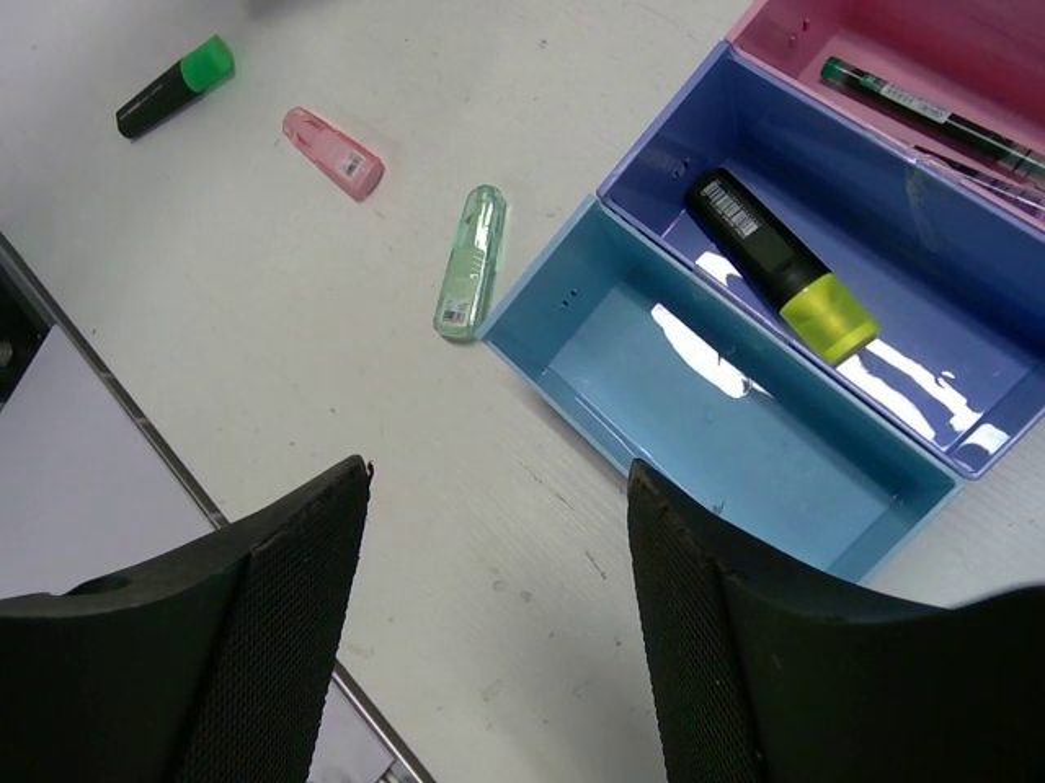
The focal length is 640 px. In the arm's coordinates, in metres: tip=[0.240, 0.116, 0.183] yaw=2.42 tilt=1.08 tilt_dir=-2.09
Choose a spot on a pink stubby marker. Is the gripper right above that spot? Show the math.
Pink stubby marker: pixel (343, 159)
Going straight down, the gripper lands at: (638, 487)
Offset right in the picture ≈ -0.170 m
Offset up in the picture ≈ 0.196 m
Picture right, in the arm's axes = (cos(yaw), sin(yaw)) = (cos(2.42), sin(2.42)) = (-0.751, 0.661)
Picture up, in the arm's axes = (-sin(yaw), cos(yaw)) = (-0.661, -0.751)
Move = offset right * picture right + offset up * picture up = -0.170 * (-0.751, 0.661) + 0.196 * (-0.661, -0.751) = (-0.002, -0.260) m
New position = tip + move = (0.240, 0.116) + (-0.002, -0.260) = (0.238, -0.144) m
Distance to move = sqrt((-0.002)^2 + (-0.260)^2) = 0.260 m
Lined up (within 0.02 m)? 0.260 >= 0.02, so no
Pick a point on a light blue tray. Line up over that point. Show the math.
Light blue tray: pixel (670, 379)
Going straight down, the gripper lands at: (638, 487)
Offset right in the picture ≈ 0.017 m
Offset up in the picture ≈ 0.051 m
Picture right, in the arm's axes = (cos(yaw), sin(yaw)) = (cos(2.42), sin(2.42)) = (-0.751, 0.661)
Picture up, in the arm's axes = (-sin(yaw), cos(yaw)) = (-0.661, -0.751)
Move = offset right * picture right + offset up * picture up = 0.017 * (-0.751, 0.661) + 0.051 * (-0.661, -0.751) = (-0.046, -0.027) m
New position = tip + move = (0.240, 0.116) + (-0.046, -0.027) = (0.194, 0.089) m
Distance to move = sqrt((-0.046)^2 + (-0.027)^2) = 0.053 m
Lined up to begin with (within 0.02 m)? 0.053 >= 0.02, so no
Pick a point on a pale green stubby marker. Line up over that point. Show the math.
Pale green stubby marker: pixel (480, 229)
Going straight down, the gripper lands at: (638, 487)
Offset right in the picture ≈ -0.079 m
Offset up in the picture ≈ 0.138 m
Picture right, in the arm's axes = (cos(yaw), sin(yaw)) = (cos(2.42), sin(2.42)) = (-0.751, 0.661)
Picture up, in the arm's axes = (-sin(yaw), cos(yaw)) = (-0.661, -0.751)
Move = offset right * picture right + offset up * picture up = -0.079 * (-0.751, 0.661) + 0.138 * (-0.661, -0.751) = (-0.032, -0.156) m
New position = tip + move = (0.240, 0.116) + (-0.032, -0.156) = (0.208, -0.040) m
Distance to move = sqrt((-0.032)^2 + (-0.156)^2) = 0.159 m
Lined up to begin with (within 0.02 m)? 0.159 >= 0.02, so no
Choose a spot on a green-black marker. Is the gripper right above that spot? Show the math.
Green-black marker: pixel (208, 64)
Going straight down, the gripper lands at: (638, 487)
Offset right in the picture ≈ -0.283 m
Offset up in the picture ≈ 0.287 m
Picture right, in the arm's axes = (cos(yaw), sin(yaw)) = (cos(2.42), sin(2.42)) = (-0.751, 0.661)
Picture up, in the arm's axes = (-sin(yaw), cos(yaw)) = (-0.661, -0.751)
Move = offset right * picture right + offset up * picture up = -0.283 * (-0.751, 0.661) + 0.287 * (-0.661, -0.751) = (0.023, -0.403) m
New position = tip + move = (0.240, 0.116) + (0.023, -0.403) = (0.263, -0.287) m
Distance to move = sqrt(0.023^2 + (-0.403)^2) = 0.404 m
Lined up (within 0.02 m)? 0.404 >= 0.02, so no
